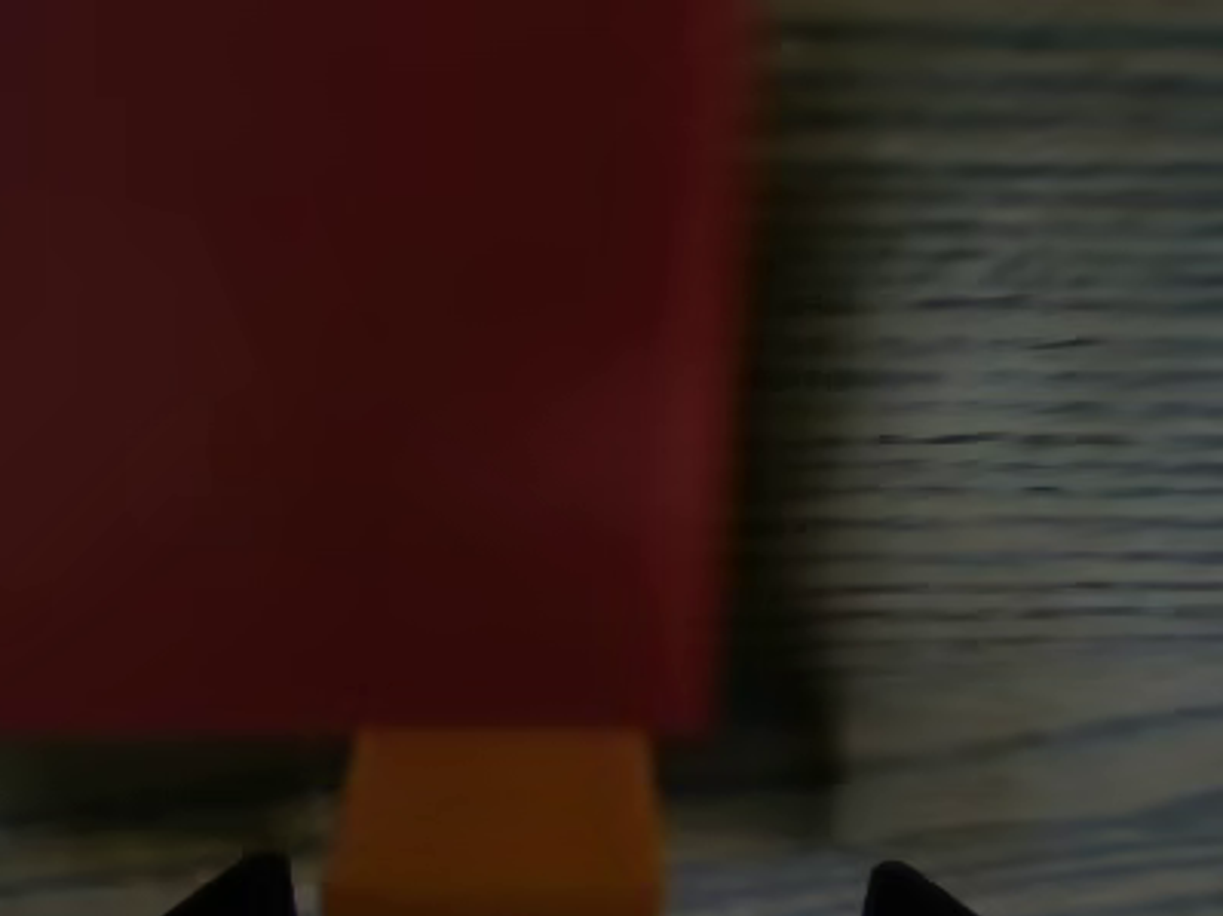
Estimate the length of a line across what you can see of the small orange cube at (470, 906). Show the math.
Physical size ≈ 2.5 cm
Edge pixels: (326, 906), (660, 906)
Apparent size = 660 - 326 = 334 px
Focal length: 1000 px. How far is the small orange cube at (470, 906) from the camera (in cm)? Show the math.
Depth = focal length · physical size / apparent size = 1000 · 2.5 / 334 = 7.5 cm
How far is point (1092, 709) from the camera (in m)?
0.097
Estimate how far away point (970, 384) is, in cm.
8.1
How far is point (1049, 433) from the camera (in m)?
0.083
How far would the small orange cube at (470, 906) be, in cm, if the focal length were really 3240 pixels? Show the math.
Depth = focal length · physical size / apparent size = 3240 · 2.5 / 334 = 24.3 cm
